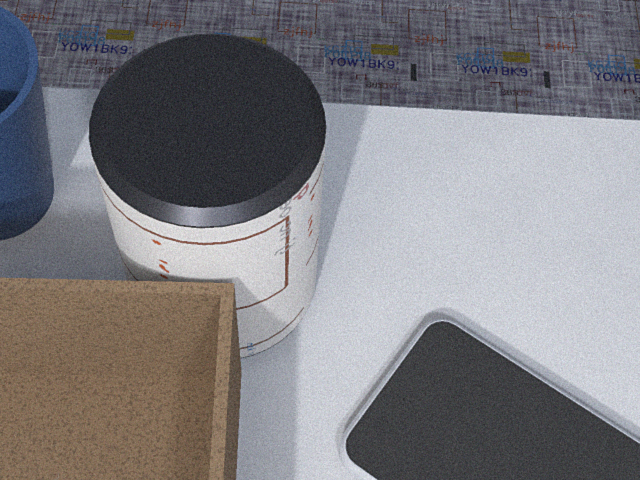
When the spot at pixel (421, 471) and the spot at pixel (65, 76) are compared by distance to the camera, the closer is the spot at pixel (421, 471).
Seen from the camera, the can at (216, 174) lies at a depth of 11.9 inches.
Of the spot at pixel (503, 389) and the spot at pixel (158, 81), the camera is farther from the spot at pixel (503, 389).
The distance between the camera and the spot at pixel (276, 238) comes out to 12.5 inches.
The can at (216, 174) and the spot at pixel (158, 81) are 1.6 inches apart.
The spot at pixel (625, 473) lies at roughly 14.4 inches from the camera.
